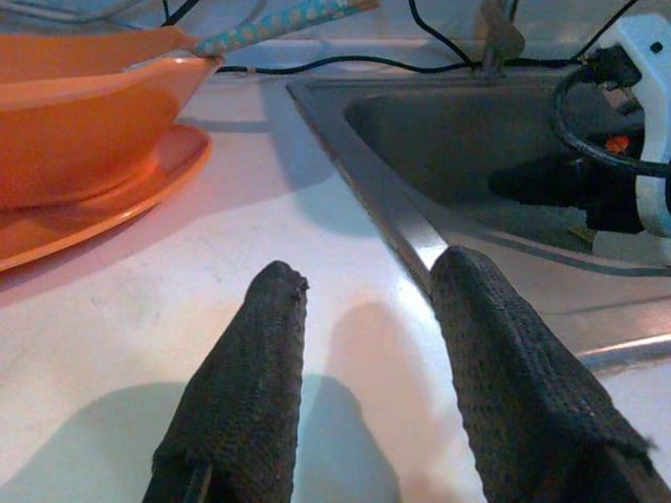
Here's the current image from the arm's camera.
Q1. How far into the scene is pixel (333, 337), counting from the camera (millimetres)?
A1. 138

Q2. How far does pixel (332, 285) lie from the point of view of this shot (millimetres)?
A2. 162

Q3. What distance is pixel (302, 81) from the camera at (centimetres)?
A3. 43.2

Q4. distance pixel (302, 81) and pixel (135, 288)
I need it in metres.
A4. 0.337

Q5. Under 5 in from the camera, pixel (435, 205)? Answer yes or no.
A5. no

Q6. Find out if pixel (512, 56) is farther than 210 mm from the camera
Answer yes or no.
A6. yes

